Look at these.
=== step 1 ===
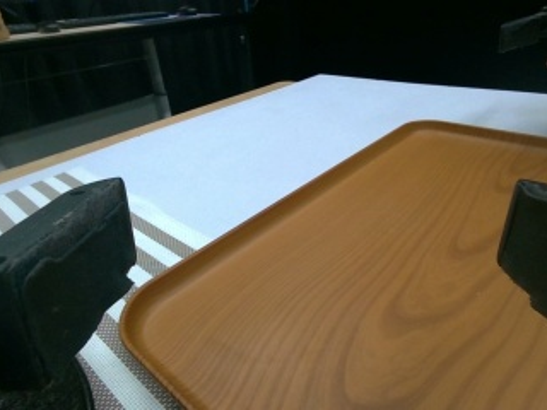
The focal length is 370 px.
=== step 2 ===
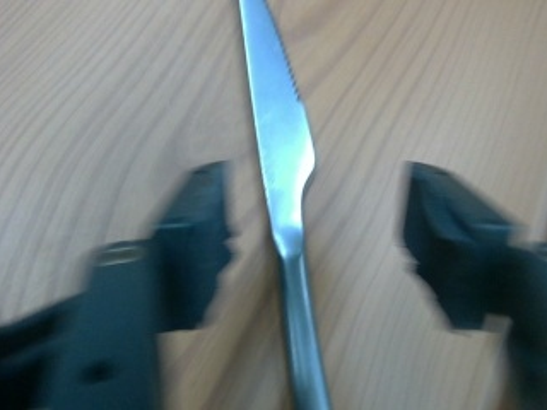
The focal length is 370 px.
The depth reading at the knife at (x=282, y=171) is 14.2 cm.
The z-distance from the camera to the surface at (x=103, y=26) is 14.8 cm.
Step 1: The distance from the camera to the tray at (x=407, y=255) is 22.8 cm.
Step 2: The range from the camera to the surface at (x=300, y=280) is 13.3 cm.
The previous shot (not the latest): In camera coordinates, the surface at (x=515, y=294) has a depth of 19.2 cm.
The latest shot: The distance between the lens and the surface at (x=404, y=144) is 15.2 cm.
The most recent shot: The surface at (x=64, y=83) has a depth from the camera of 14.1 cm.
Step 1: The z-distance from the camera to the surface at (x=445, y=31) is 69.2 cm.
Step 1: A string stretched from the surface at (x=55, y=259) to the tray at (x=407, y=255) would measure 20.5 cm.
